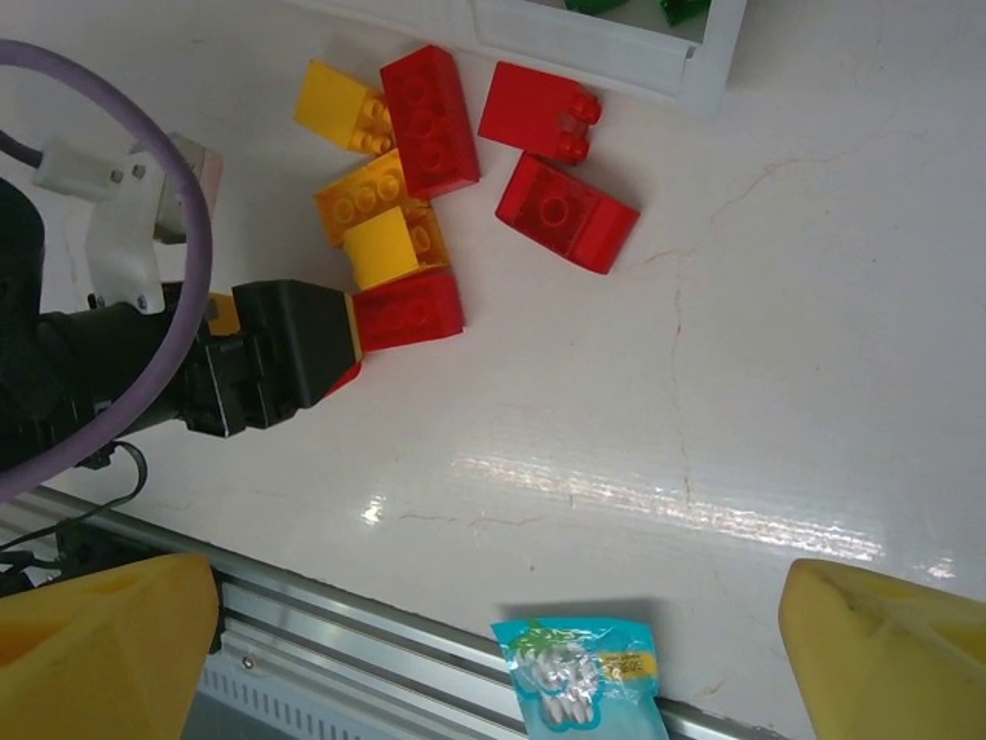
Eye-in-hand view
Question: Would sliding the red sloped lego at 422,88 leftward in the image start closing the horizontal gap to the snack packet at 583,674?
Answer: No

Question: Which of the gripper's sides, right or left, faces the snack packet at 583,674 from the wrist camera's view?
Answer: Right

